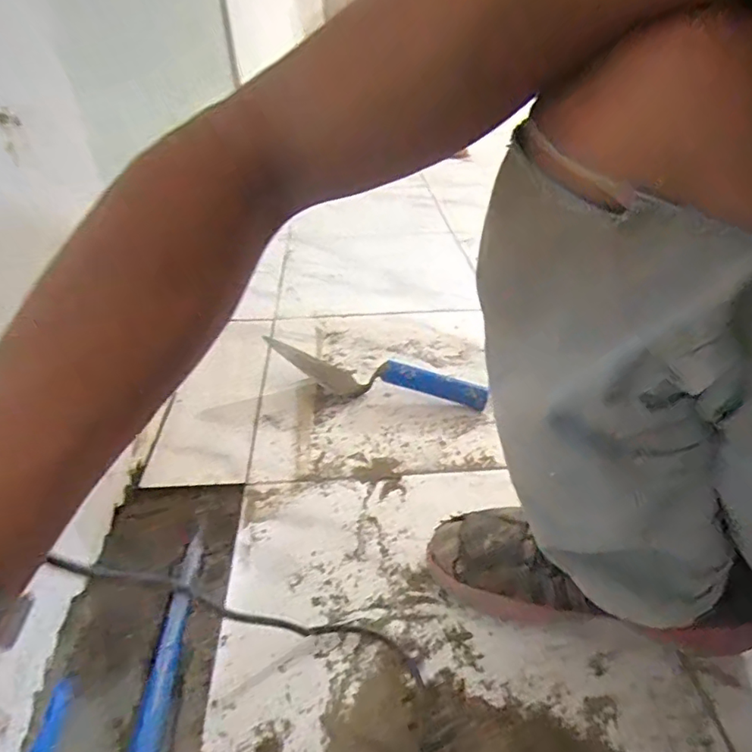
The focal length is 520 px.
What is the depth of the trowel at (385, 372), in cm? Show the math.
Edges: (269, 347), (486, 388)
True size ≈ 32.3 cm
Apparent size = √((486 − 269)² + (388 − 347)²) = 221 px
Depth = focal length × true size / apparent size = 520 × 32.3 / 221 = 76.0 cm
